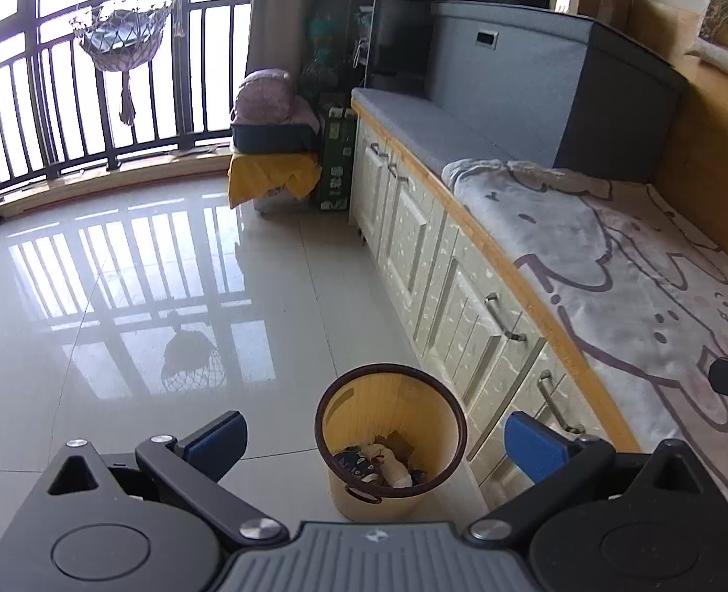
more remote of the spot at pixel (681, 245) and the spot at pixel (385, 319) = The spot at pixel (385, 319).
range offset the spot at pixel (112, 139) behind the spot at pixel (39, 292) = 50.5 cm.
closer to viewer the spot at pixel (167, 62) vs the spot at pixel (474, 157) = The spot at pixel (474, 157).
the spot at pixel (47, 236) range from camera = 141.1 cm.
